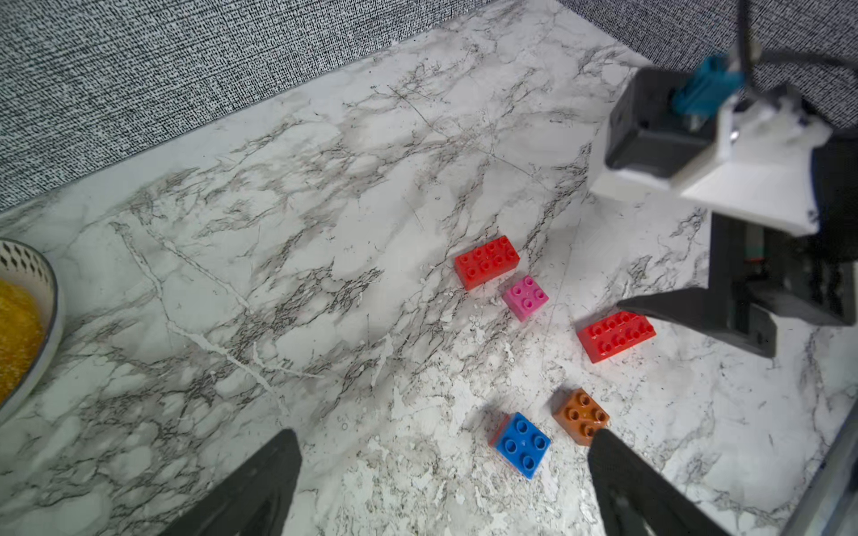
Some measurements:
**If the fingertips moved straight toward the blue brick at <523, 443> and could travel 0.1 m, would they reach it? Yes or no?**
No.

**Which sideways direction is toward the pink brick at <525, 296> for the gripper, left or right?**
Right.

**In screen terms, is the orange brick at <582, 416> up or down from the pink brick at <525, 296>?**
Down.

